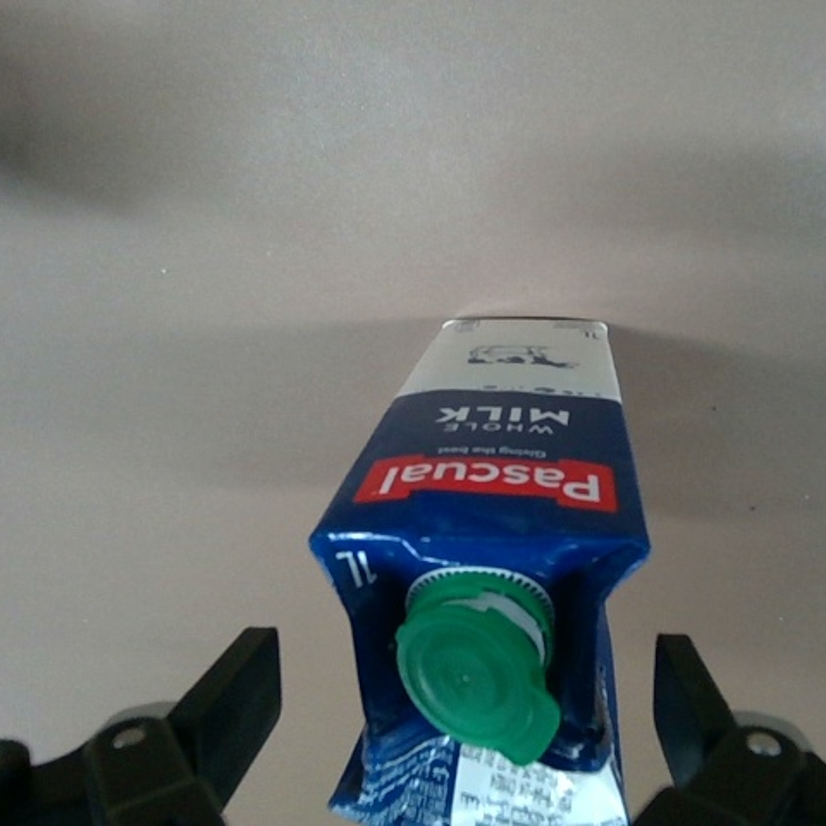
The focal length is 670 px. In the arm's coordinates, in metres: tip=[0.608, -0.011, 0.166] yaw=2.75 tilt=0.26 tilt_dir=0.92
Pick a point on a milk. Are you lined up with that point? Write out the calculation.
Milk: pixel (506, 429)
Spot straight below the gripper: (467, 672)
Gap right in the image ≈ 0.009 m
Gap up in the image ≈ 0.056 m
Image right, in the arm's axes = (cos(yaw), sin(yaw)) = (cos(2.75), sin(2.75)) = (-0.924, 0.382)
Image up, in the arm's axes = (-sin(yaw), cos(yaw)) = (-0.382, -0.924)
Move = gap right * image right + gap up * image up = 0.009 * (-0.924, 0.382) + 0.056 * (-0.382, -0.924) = (-0.030, -0.048) m
Goal = tip + move = (0.608, -0.011) + (-0.030, -0.048) = (0.578, -0.059) m
Distance to move = sqrt((-0.030)^2 + (-0.048)^2) = 0.057 m
Lined up (within 0.02 m)? 0.057 >= 0.02, so no
